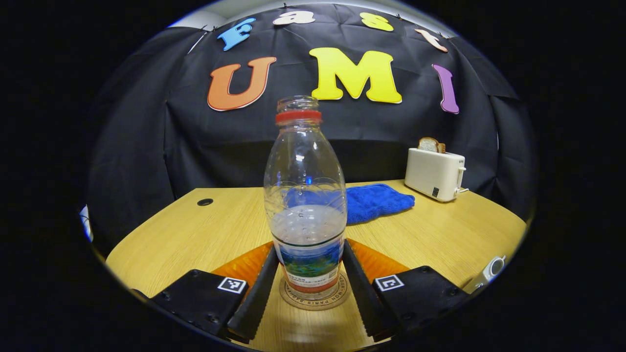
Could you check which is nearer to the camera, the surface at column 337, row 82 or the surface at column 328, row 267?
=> surface at column 328, row 267
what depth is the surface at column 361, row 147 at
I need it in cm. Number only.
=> 49.0
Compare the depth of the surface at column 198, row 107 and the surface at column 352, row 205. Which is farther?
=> surface at column 198, row 107
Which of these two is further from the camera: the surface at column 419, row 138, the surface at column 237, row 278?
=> surface at column 419, row 138
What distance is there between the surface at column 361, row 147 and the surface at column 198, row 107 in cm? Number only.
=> 64.0
